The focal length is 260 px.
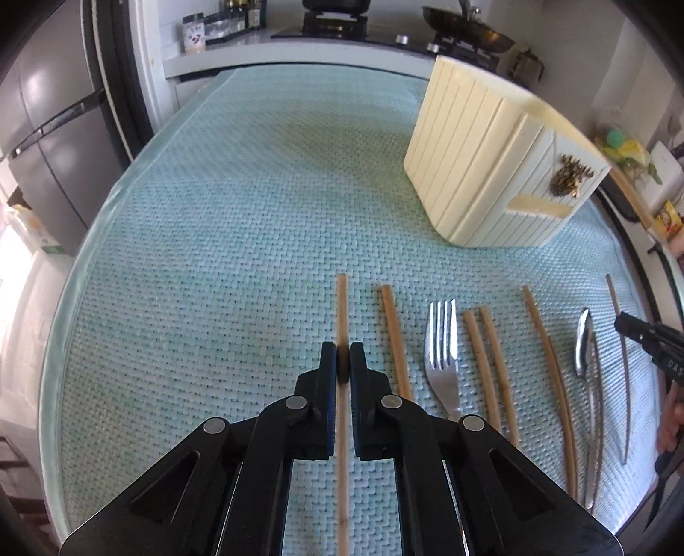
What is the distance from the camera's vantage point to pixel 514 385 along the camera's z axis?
14.5cm

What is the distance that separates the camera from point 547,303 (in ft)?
0.598

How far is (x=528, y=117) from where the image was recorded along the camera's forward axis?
95mm

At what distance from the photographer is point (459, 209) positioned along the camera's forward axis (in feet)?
0.570

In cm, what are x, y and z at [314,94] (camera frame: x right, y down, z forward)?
(-3.9, -28.7, 32.7)

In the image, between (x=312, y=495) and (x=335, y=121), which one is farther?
(x=335, y=121)

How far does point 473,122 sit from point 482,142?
0.016 meters

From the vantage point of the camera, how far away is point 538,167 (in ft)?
0.402

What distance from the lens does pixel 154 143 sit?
242 millimetres

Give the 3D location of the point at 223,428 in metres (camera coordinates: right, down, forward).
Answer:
(-0.034, 0.043, 0.064)

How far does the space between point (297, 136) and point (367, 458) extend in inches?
11.45

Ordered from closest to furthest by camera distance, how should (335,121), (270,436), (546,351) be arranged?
(270,436) < (546,351) < (335,121)

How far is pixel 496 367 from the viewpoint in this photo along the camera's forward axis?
0.152 metres

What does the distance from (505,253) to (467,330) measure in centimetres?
9.8

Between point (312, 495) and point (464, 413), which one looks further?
point (464, 413)

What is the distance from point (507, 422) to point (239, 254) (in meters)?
0.218

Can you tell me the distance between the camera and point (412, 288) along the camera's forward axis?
176 millimetres
